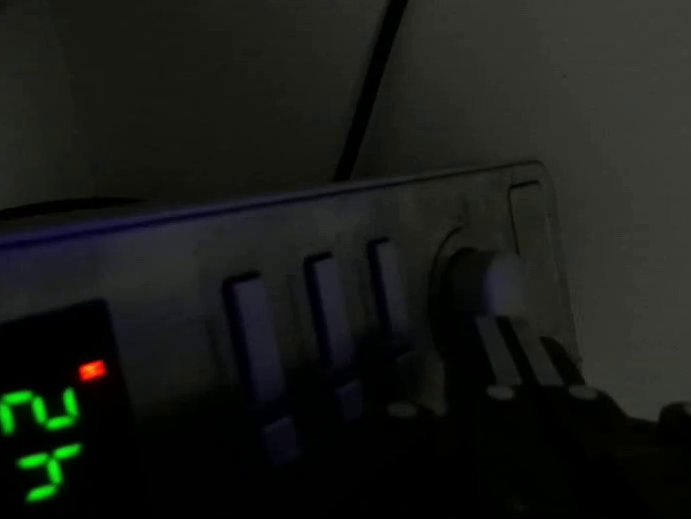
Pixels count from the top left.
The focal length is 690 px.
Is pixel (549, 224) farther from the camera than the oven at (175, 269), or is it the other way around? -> pixel (549, 224)
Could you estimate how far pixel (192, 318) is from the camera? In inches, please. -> approx. 4.7 in
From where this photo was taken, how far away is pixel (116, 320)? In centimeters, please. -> approx. 10.9 cm
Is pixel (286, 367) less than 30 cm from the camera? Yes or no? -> yes
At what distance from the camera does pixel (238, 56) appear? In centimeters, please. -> approx. 35.9 cm
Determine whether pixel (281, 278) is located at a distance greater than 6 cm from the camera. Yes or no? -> yes
